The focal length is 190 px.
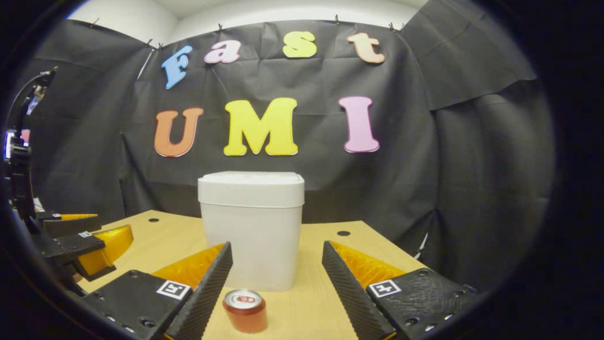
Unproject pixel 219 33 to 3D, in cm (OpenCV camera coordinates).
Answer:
(-50.7, -103.8, 81.6)

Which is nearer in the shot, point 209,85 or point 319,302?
point 319,302

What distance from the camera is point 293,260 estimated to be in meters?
0.331

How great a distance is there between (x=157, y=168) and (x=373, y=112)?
1147 millimetres

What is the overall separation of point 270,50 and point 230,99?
0.410 m

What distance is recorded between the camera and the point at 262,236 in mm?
310

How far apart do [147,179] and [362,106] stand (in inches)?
47.33

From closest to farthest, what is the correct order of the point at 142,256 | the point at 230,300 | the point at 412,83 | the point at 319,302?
the point at 230,300 → the point at 319,302 → the point at 142,256 → the point at 412,83

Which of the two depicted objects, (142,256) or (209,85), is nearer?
(142,256)

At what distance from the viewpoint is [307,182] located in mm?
806

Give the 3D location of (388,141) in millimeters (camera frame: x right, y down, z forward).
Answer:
(406, -148, 787)

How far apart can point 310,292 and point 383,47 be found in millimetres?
1258

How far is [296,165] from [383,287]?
2.457 ft

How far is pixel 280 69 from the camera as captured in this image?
0.826m

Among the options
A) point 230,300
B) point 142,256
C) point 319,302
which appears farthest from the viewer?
point 142,256

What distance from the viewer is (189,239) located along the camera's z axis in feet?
1.784

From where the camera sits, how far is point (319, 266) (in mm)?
456

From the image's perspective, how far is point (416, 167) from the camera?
78.0 cm

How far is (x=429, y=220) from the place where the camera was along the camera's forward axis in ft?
2.559

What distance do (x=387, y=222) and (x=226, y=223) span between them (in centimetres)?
78.1

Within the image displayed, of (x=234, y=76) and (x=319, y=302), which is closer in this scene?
(x=319, y=302)

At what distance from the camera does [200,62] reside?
31.84 inches

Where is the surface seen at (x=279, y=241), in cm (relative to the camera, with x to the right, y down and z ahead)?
(-3.8, 15.0, 31.6)
